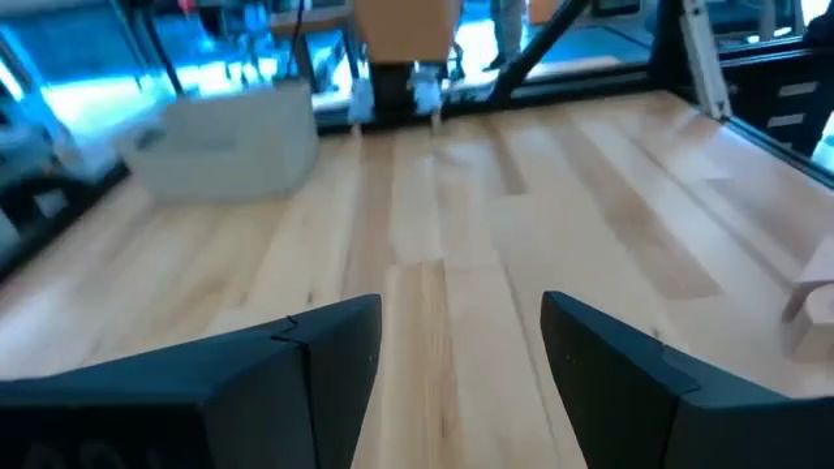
(1) Do I correct left or right to get aligned with the bare wood block located at 805,280?
1. right
2. left
Solution: 1. right
(2) Suppose you drive the end effector forward by 0.05 metres. Would you still come up short of the bare wood block located at 805,280?
1. Yes
2. No
Solution: 1. Yes
